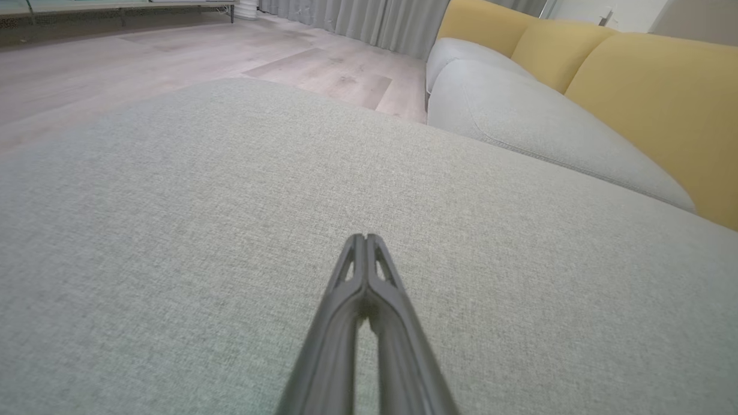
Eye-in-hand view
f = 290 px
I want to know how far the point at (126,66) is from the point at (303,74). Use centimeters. 87.9 centimeters.
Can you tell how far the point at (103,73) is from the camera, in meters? 1.146 meters.
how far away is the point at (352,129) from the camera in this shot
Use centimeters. 33.5 centimeters.
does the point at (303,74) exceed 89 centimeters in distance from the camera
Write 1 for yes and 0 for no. 1
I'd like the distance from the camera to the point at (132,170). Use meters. 0.203 meters.
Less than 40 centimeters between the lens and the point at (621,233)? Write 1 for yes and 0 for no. 1
